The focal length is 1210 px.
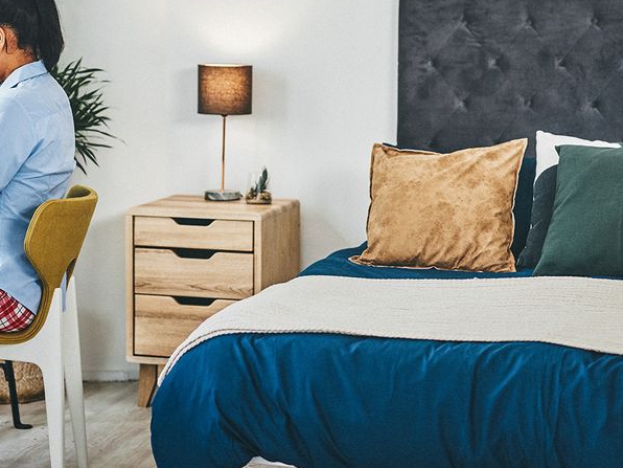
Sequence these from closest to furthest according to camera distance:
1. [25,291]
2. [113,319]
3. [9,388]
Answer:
1. [25,291]
2. [9,388]
3. [113,319]

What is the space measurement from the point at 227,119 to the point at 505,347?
227 centimetres

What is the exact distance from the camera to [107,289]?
15.8ft

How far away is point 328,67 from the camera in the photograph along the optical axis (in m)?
4.70

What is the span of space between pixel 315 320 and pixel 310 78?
6.37 feet

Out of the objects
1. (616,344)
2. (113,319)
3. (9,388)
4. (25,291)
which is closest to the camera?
(616,344)

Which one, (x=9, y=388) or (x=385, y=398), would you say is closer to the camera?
(x=385, y=398)

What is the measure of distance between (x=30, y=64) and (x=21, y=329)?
73cm

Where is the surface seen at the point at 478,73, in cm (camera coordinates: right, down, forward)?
(62, -60, 453)

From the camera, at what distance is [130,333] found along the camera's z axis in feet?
14.5

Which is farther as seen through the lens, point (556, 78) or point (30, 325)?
point (556, 78)

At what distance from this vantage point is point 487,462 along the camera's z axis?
2721 millimetres

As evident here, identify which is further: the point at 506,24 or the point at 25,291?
the point at 506,24

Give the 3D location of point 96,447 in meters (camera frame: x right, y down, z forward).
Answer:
(-0.69, 0.69, 3.93)

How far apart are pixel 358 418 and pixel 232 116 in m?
2.25

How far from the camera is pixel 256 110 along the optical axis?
15.7 ft

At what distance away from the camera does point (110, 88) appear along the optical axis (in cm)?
472

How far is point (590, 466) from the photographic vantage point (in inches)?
104

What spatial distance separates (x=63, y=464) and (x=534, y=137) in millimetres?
2152

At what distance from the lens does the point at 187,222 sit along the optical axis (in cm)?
443

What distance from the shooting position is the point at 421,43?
15.0 feet

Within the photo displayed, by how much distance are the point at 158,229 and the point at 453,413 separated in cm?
191

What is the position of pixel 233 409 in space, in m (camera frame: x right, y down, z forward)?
(-0.18, 0.41, 2.85)
